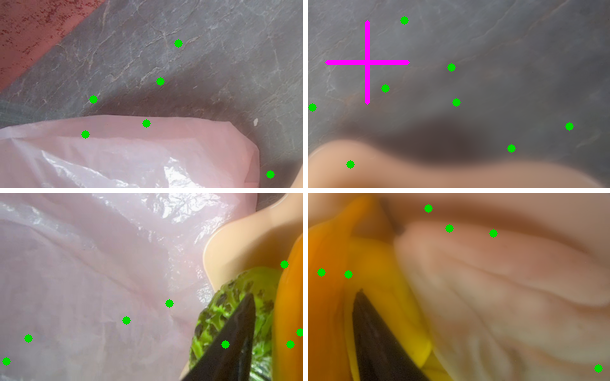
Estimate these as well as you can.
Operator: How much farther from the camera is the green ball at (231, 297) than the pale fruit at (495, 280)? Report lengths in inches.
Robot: 1.4 in
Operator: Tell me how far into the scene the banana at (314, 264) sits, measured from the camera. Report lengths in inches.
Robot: 3.6 in
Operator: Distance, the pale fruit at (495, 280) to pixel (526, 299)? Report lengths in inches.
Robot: 0.3 in
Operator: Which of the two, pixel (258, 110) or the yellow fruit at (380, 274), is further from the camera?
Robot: pixel (258, 110)
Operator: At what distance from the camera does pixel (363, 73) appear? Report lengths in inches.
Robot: 7.2 in
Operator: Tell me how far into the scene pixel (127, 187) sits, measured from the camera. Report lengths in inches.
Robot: 5.7 in
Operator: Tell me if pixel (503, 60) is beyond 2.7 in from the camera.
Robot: yes
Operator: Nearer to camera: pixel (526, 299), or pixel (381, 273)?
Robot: pixel (526, 299)
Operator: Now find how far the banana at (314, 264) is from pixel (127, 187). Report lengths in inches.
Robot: 5.4 in
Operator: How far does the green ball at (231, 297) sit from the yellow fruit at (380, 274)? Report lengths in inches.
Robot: 3.0 in
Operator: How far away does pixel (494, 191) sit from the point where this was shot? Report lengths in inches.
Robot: 3.8 in
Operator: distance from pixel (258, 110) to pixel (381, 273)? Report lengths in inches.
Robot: 7.0 in
